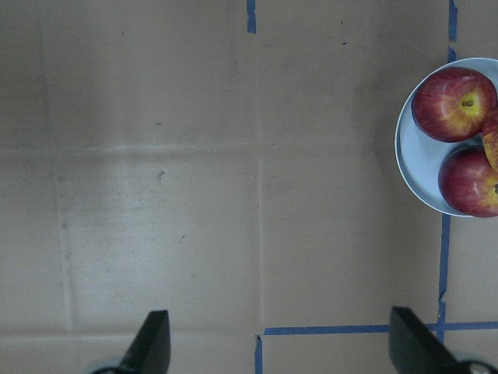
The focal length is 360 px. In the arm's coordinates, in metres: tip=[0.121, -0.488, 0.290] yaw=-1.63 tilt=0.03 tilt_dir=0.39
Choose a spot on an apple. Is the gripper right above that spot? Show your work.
Apple: at (452, 103)
Going straight down, the gripper lands at: (264, 219)
Gap right in the image ≈ 0.187 m
Gap up in the image ≈ 0.126 m
Image right, in the arm's axes = (cos(yaw), sin(yaw)) = (cos(-1.63), sin(-1.63)) = (-0.059, -0.998)
Image up, in the arm's axes = (-sin(yaw), cos(yaw)) = (0.998, -0.059)
Move = gap right × image right + gap up × image up = 0.187 × (-0.059, -0.998) + 0.126 × (0.998, -0.059) = (0.115, -0.194) m
New position = tip + move = (0.121, -0.488) + (0.115, -0.194) = (0.236, -0.682) m
Length of the move = √(0.115² + (-0.194)²) = 0.226 m
Lined up (within 0.02 m)? 0.226 ≥ 0.02, so no
